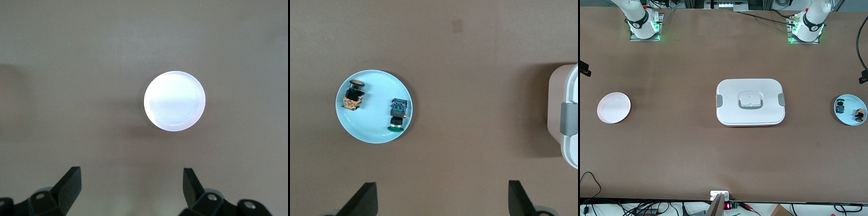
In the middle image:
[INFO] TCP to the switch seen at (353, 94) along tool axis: 0.362 metres.
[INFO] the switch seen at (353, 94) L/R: Left.
